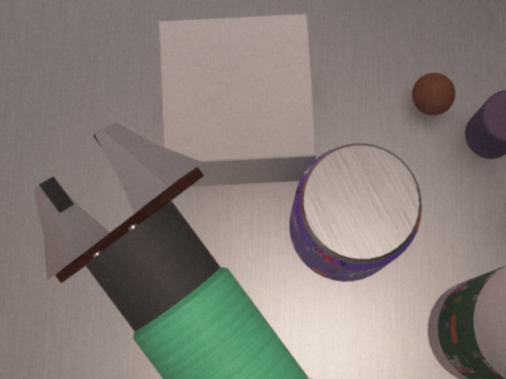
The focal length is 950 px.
The actual distance between the box at (239, 96) and the jar at (354, 212) is close to 115 millimeters.
The distance from the point at (291, 3) to the ball at (433, 94) is 137 millimeters.
The z-distance from the camera to the box at (239, 96) is 644 millimeters.
For the jar at (354, 212) versus the ball at (433, 94), the deeper object is the ball.
The picture puts the point at (291, 3) at a depth of 749 millimeters.
The camera's distance to the point at (328, 65) comes out to 740 millimeters.
The camera is separated from the point at (419, 236) by 716 millimeters.
The direct distance between the point at (122, 324) and the point at (328, 65) works out to 254 millimeters.
